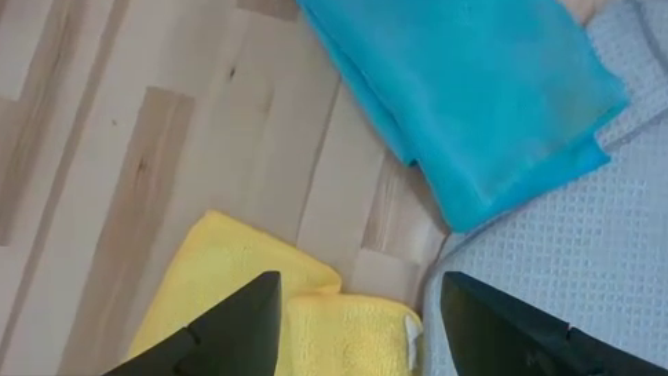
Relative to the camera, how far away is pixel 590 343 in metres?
0.069

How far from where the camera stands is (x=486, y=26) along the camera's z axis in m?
0.321

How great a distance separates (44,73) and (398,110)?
255 mm

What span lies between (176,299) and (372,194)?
0.152 m

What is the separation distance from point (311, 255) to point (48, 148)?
202mm

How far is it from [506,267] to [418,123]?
117mm

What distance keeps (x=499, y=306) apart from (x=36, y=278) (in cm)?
32.2

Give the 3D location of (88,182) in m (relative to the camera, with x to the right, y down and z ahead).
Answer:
(-0.173, -0.004, 0.309)

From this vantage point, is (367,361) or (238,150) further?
(238,150)

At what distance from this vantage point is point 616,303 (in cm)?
31.1

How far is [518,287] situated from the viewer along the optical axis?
0.309 metres

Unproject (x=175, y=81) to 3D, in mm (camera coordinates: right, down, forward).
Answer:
(-114, -76, 322)

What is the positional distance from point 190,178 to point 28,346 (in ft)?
0.522

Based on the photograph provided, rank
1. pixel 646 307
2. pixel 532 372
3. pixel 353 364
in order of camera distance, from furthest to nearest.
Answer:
pixel 646 307, pixel 353 364, pixel 532 372

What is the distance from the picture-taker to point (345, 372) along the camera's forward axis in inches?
11.33

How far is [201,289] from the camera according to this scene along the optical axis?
29.8 centimetres

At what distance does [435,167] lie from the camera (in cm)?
30.3

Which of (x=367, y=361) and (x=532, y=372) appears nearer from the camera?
(x=532, y=372)

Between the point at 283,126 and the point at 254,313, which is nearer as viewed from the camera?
the point at 254,313

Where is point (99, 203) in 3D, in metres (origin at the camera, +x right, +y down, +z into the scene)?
(-0.165, 0.011, 0.307)

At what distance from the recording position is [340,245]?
310mm

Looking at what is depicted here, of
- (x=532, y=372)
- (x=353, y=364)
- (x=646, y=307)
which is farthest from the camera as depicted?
(x=646, y=307)

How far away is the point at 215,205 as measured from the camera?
1.019 ft
